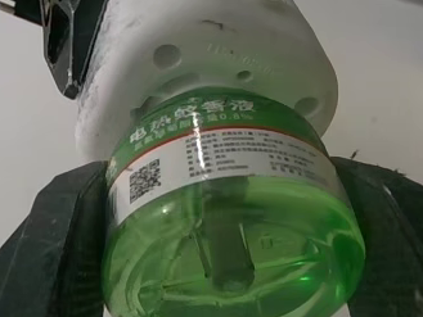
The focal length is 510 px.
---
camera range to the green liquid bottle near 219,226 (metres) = 0.08
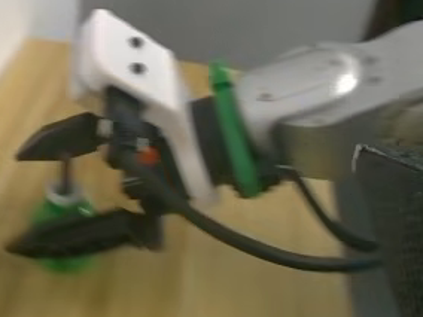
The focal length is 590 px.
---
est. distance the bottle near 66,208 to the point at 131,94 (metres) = 0.12
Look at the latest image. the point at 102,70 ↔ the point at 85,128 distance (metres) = 0.06
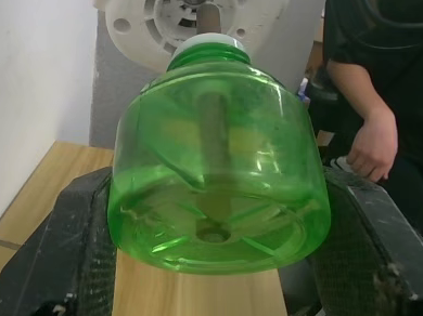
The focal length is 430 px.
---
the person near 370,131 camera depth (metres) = 0.89
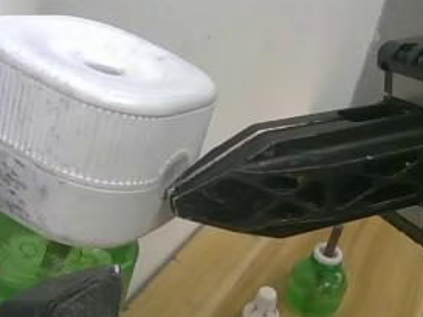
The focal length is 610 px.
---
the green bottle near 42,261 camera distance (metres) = 0.15
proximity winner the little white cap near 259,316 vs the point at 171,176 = point at 171,176
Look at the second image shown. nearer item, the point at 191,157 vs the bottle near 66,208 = point at 191,157
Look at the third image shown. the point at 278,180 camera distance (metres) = 0.07
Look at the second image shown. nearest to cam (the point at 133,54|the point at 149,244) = point at 133,54
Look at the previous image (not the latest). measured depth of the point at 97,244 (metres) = 0.07
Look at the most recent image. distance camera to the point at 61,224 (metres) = 0.14
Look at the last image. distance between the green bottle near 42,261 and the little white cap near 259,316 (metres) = 0.29
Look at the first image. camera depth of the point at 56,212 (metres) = 0.07
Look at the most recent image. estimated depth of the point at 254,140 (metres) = 0.15
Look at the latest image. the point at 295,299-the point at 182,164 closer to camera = point at 182,164
